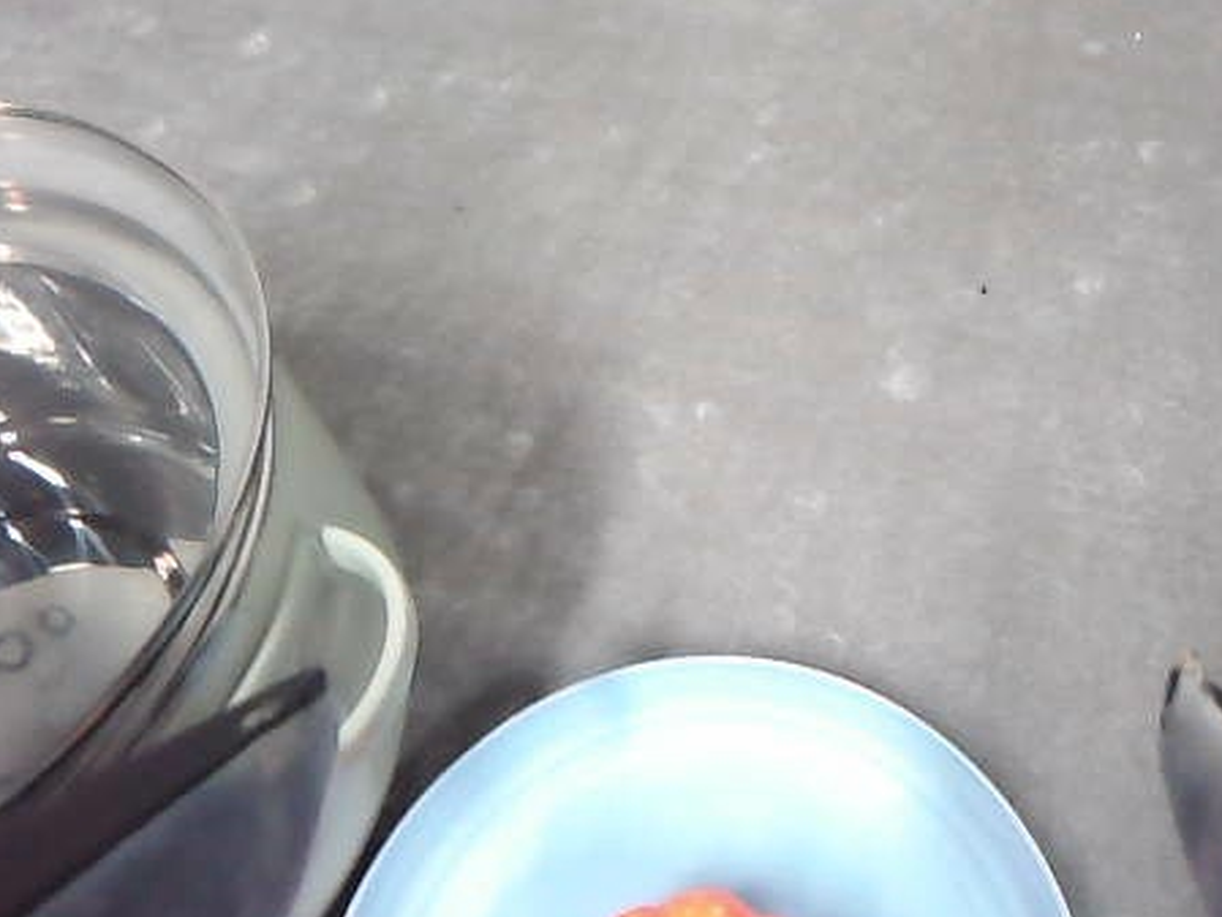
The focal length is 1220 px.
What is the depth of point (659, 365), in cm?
45.8
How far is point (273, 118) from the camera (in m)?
0.545
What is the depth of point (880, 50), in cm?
55.4
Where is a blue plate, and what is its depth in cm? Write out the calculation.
Position in the image: (774, 782)
Endpoints: (360, 889), (1057, 889)
Size in the image = 1057 - 360 = 697 px
Actual size ~ 18.6 cm
Distance from the camera = focal length * actual size / size in the image = 1220 * 18.6 / 697 = 32.6 cm
